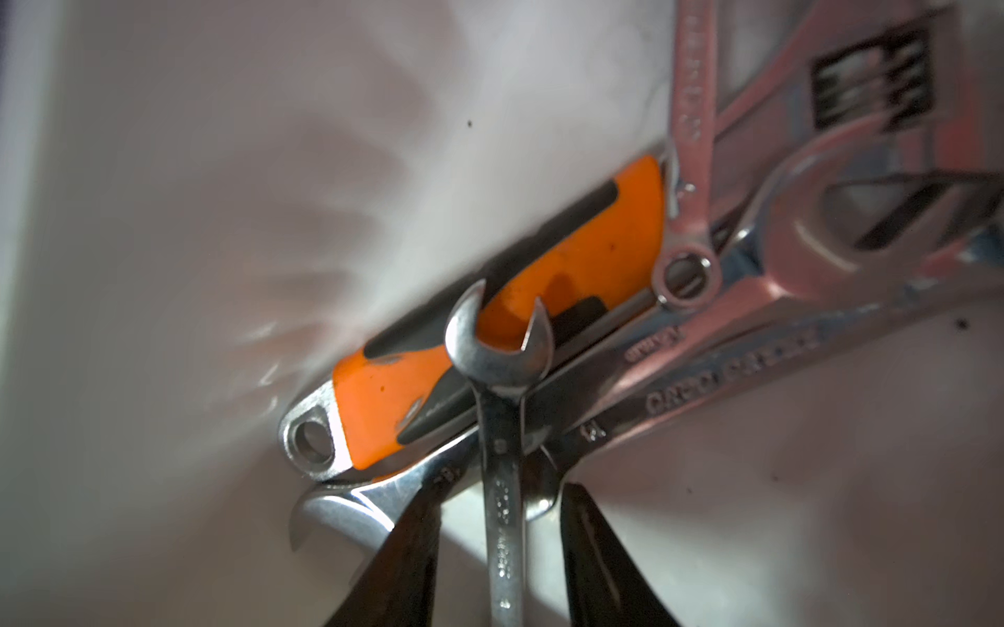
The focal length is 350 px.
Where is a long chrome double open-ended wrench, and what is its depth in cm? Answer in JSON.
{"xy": [855, 118], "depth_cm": 6.7}
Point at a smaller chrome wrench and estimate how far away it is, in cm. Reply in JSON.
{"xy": [500, 373], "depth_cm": 8.1}
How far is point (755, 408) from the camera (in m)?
0.089
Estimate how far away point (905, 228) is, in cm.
6.9
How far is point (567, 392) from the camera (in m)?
0.084
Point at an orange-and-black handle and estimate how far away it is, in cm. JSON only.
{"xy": [583, 262], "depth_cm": 7.9}
